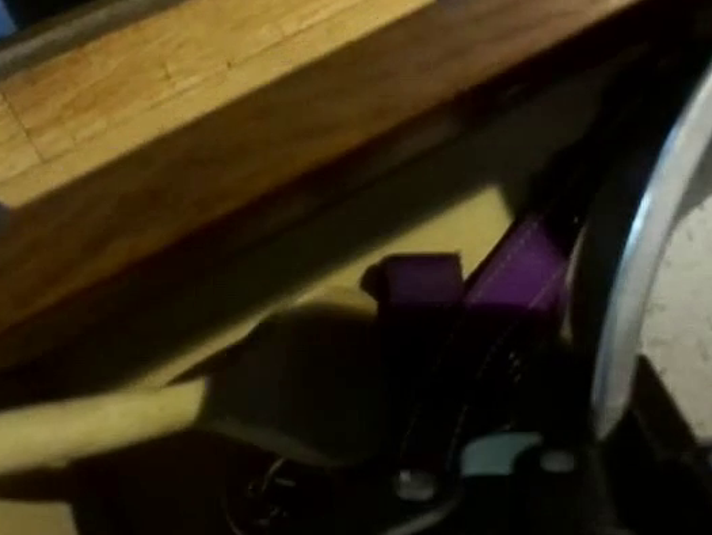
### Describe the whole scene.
This is a dim, blurry close-up with a thick piece of wood running diagonally across the top and a curved, shiny metal edge on the right. Between them are a purple band with visible stitching and, at the lower left, a pale rounded handle. Much of the lower part is in deep shadow, so some objects there are hard to make out.

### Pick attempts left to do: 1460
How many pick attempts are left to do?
1460 pick attempts

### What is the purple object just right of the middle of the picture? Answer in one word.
Strap

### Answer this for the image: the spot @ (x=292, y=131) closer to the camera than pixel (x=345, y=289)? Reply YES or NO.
YES

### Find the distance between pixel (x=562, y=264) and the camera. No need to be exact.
About 34 centimeters.

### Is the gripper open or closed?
Can't tell from this photo

